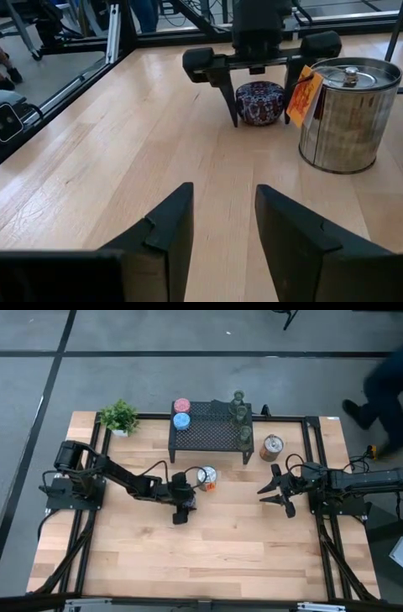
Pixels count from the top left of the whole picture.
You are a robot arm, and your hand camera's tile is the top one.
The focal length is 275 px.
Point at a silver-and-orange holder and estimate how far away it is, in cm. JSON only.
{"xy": [346, 115], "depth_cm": 23.5}
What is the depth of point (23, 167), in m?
0.34
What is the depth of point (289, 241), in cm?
7.6
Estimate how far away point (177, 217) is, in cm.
7.5
